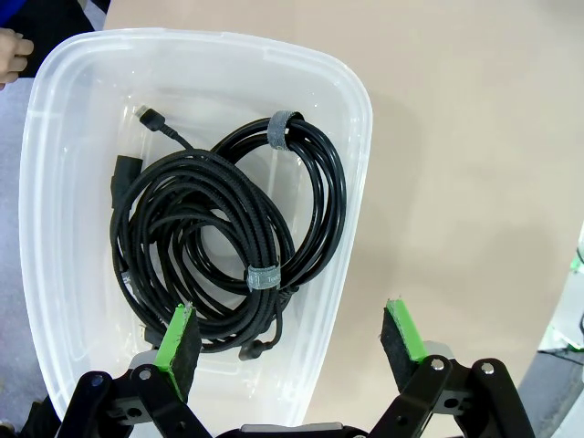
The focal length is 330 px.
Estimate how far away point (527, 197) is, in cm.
30.5
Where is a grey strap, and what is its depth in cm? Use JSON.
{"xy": [262, 278], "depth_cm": 20.3}
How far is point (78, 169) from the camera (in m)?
0.215
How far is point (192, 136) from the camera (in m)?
0.261
